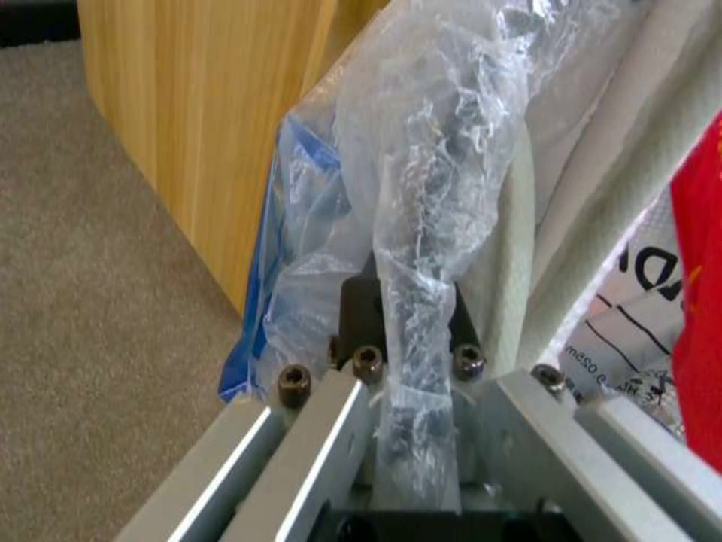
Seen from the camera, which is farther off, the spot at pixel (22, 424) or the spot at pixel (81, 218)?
spot at pixel (81, 218)
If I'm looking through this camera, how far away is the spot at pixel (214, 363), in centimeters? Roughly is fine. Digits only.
44
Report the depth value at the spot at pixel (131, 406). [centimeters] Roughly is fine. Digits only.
39
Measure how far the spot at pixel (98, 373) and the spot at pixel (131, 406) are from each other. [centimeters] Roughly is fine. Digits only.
5
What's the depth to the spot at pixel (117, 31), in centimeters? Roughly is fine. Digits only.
47
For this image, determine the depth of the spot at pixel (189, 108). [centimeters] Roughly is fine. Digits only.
42
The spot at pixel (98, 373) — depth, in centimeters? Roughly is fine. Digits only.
39
